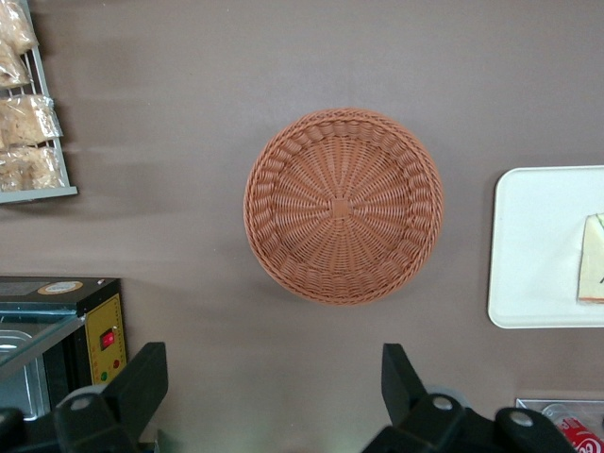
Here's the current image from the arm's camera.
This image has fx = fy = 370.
**How far left/right, up/down and in/out from the fingertips is the basket at (343,206)?
A. right by 7.5 cm / up by 2.2 cm / forward by 42.7 cm
B. left by 7.5 cm / up by 2.2 cm / forward by 42.7 cm
C. right by 7.5 cm / down by 2.2 cm / forward by 42.7 cm
D. left by 7.5 cm / down by 2.2 cm / forward by 42.7 cm**
A

